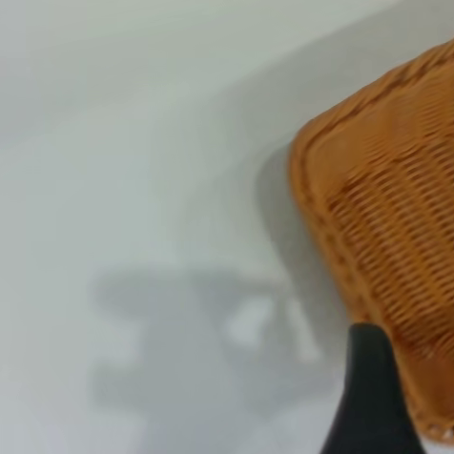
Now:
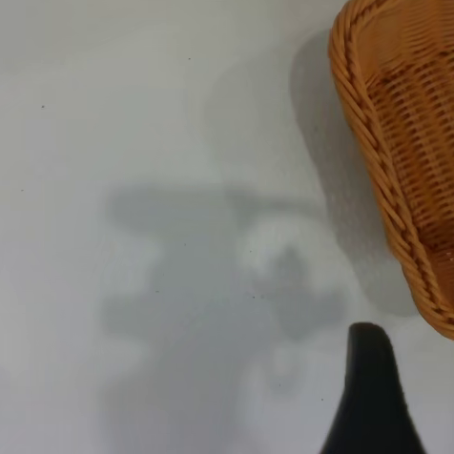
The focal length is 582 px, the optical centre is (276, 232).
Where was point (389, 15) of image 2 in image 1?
[340, 136]
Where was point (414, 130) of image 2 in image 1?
[379, 232]
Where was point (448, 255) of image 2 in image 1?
[425, 352]
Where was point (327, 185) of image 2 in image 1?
[301, 291]
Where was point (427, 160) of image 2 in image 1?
[395, 260]
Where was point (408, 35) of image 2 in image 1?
[362, 149]
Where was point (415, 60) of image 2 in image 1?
[372, 168]
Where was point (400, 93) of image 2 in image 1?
[361, 199]
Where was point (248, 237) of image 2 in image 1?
[227, 351]
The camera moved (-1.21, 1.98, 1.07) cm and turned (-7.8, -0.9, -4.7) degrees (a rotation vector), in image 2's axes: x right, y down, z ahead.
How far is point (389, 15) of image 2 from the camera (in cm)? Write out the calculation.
Match in image 1: (340, 136)
Lens distortion: small
With the camera's turn undone = (340, 136) rotated by (7.8, 0.9, 4.7) degrees = (363, 58)
Shift in y = 58 − 15 = 43 px
Pixels from centre = 58 − 232 = -174 px
Depth = (focal length × move down − pixels from centre × move ahead) ÷ shift = (582 × 1.98 − (-174) × 1.07) ÷ 43 = (1152.36 − (-186.18)) ÷ 43 = 1338.54 ÷ 43 = 31.1 cm
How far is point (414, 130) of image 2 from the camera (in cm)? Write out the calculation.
Match in image 1: (379, 232)
Lens distortion: small
With the camera's turn undone = (379, 232) rotated by (7.8, 0.9, 4.7) degrees = (392, 161)
Shift in y = 161 − 130 = 31 px
Pixels from centre = 161 − 232 = -71 px
Depth = (focal length × move down − pixels from centre × move ahead) ÷ shift = (582 × 1.98 − (-71) × 1.07) ÷ 31 = (1152.36 − (-75.97)) ÷ 31 = 1228.33 ÷ 31 = 39.6 cm
